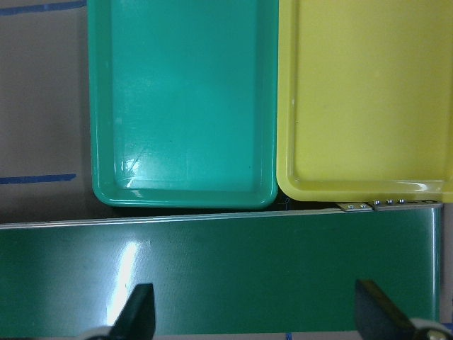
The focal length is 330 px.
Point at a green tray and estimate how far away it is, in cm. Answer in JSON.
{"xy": [185, 106], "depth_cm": 45.6}
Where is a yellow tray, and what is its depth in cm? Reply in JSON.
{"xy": [368, 93], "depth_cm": 43.9}
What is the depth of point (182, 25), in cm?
44.4
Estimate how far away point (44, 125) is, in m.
0.473
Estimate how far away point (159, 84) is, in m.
0.454
